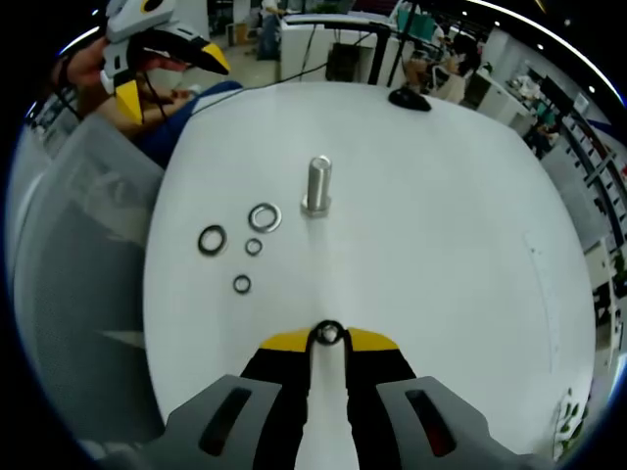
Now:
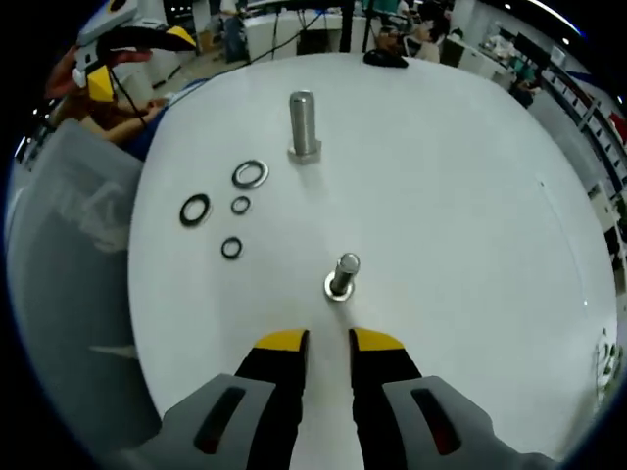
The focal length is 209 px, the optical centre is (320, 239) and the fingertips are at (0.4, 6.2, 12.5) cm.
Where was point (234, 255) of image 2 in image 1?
[244, 290]
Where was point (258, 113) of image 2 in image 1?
[278, 149]
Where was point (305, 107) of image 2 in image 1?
[322, 175]
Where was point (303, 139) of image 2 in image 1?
[315, 199]
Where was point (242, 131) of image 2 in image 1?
[261, 168]
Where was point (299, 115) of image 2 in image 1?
[315, 179]
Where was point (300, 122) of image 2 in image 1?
[315, 186]
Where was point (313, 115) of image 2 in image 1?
[329, 179]
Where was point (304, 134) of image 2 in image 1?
[317, 195]
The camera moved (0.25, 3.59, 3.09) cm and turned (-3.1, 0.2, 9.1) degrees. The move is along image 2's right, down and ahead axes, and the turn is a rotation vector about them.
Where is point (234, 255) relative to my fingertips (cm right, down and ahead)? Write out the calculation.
Match in image 1: (244, 290)
Lens distortion: too large to triangulate
Depth ≈ 14.7 cm
Right of the camera ≈ -6.4 cm
Down from the camera ≈ 1.2 cm
From the fingertips = (right, down, depth) − fingertips = (-6.4, 1.2, 14.7) − (0.4, 6.2, 12.5) = (-6.8, -5.0, 2.2) cm
Would the fingertips close on that exact spot? no
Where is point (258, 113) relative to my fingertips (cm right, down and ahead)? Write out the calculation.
Match in image 1: (278, 149)
Lens distortion: too large to triangulate
Depth ≈ 22.4 cm
Right of the camera ≈ -8.0 cm
Down from the camera ≈ -16.3 cm
From the fingertips = (right, down, depth) − fingertips = (-8.0, -16.3, 22.4) − (0.4, 6.2, 12.5) = (-8.4, -22.5, 9.9) cm
Would the fingertips close on that exact spot? no
